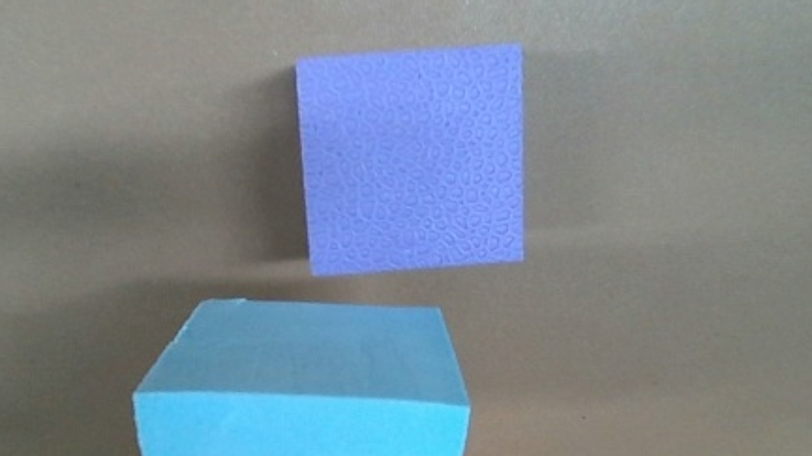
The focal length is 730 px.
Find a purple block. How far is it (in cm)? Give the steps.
Position in the image: (413, 134)
Opposite edges: (407, 50), (422, 268)
Span in pixels = sqrt((422 - 407)**2 + (268 - 50)**2) = 219 px
True span ~ 5.9 cm
Distance = focal length * true span / span in pixels = 730 * 5.9 / 219 = 19.7 cm
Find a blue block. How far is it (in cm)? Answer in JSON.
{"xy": [300, 426], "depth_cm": 13.3}
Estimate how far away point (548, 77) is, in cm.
25.3
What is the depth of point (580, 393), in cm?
28.5
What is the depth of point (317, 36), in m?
0.246
